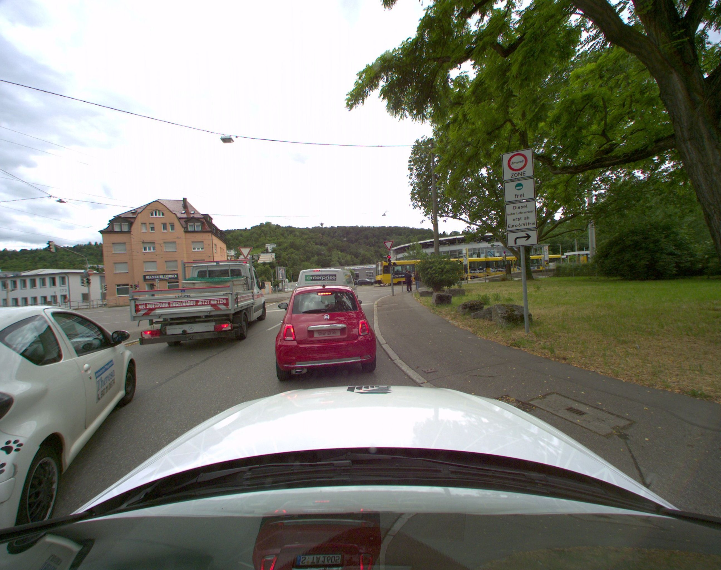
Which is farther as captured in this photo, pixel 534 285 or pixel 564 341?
pixel 534 285

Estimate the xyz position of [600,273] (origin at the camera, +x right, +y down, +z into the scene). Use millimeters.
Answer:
(19205, -820, 22029)

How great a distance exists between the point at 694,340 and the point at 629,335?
0.77 metres

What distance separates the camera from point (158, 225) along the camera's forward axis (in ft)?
147

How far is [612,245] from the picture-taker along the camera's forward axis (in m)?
21.7

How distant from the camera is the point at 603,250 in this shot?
872 inches

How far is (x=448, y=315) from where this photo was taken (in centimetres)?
926

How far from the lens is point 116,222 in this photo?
43302 mm

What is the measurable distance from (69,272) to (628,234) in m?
94.7

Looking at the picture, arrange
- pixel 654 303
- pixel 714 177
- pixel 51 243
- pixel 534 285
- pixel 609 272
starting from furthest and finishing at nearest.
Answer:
1. pixel 51 243
2. pixel 609 272
3. pixel 534 285
4. pixel 654 303
5. pixel 714 177

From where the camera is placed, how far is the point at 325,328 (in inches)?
160

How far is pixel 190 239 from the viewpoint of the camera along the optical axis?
152 ft

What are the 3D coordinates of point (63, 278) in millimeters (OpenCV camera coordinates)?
(-55577, -848, 49654)

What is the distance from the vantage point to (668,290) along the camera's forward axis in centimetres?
1079

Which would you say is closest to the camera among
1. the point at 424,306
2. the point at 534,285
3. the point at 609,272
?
the point at 424,306

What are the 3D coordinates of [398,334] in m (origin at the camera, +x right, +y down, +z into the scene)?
(0.86, 1.33, 7.10)

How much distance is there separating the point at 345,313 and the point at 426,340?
8.56 ft

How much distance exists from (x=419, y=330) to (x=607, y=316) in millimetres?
4545

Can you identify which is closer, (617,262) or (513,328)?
(513,328)

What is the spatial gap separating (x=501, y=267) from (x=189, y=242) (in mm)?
52415

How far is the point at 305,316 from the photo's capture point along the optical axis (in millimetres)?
4278

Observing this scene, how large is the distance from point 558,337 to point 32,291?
7862 centimetres

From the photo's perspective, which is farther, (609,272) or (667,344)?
(609,272)
